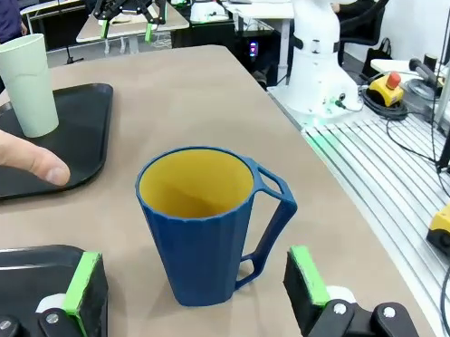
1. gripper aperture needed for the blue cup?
9.8 centimetres
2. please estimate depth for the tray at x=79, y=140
47.8 centimetres
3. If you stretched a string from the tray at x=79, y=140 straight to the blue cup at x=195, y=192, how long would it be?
28.9 centimetres
